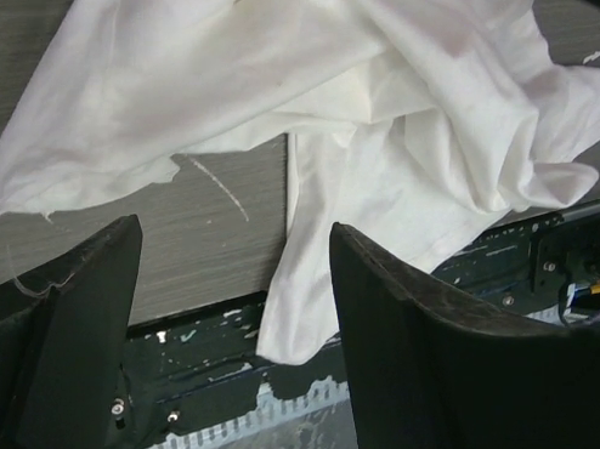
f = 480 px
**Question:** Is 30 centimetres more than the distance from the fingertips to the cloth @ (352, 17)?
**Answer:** yes

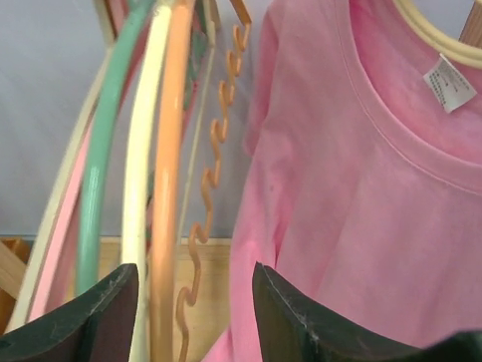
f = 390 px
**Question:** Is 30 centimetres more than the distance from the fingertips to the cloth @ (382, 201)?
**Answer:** yes

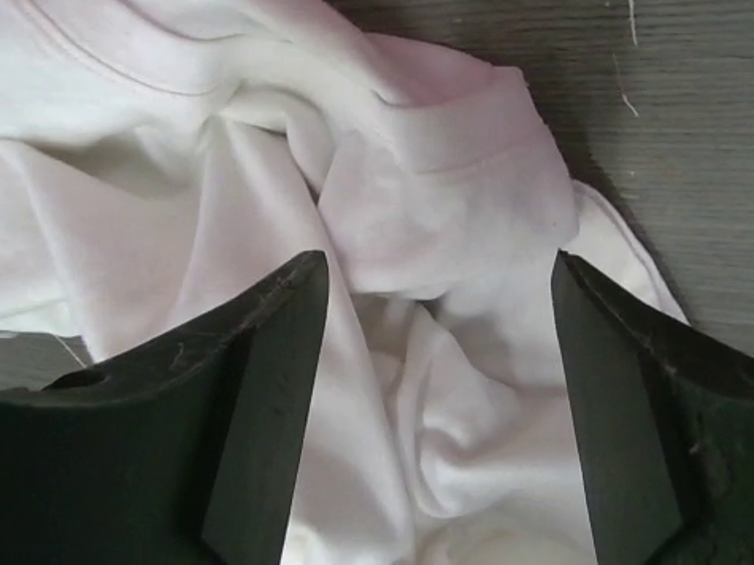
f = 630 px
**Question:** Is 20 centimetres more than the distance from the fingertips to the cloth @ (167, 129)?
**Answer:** yes

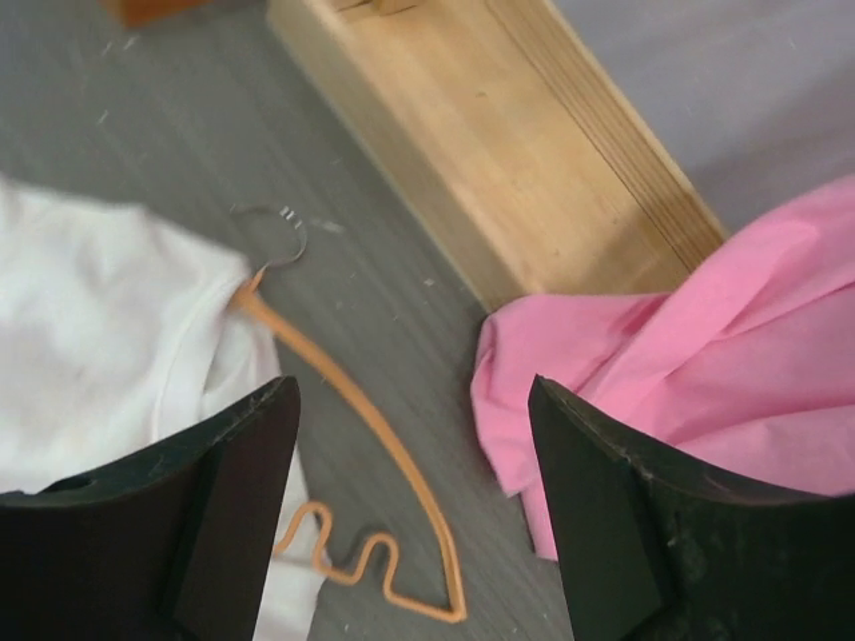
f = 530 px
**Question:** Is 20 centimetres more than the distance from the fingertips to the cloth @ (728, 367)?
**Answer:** no

